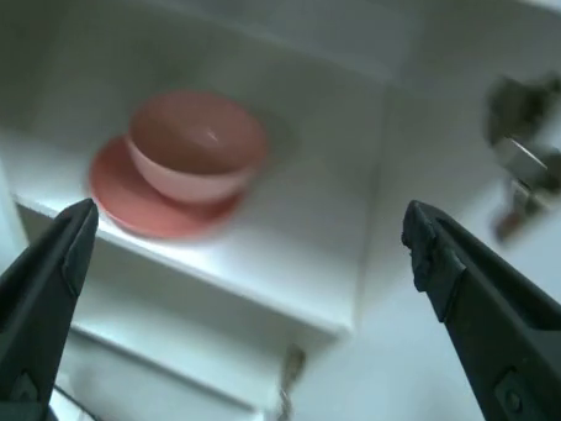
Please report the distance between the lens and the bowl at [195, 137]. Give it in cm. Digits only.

42.7

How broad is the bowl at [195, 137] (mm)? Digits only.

132

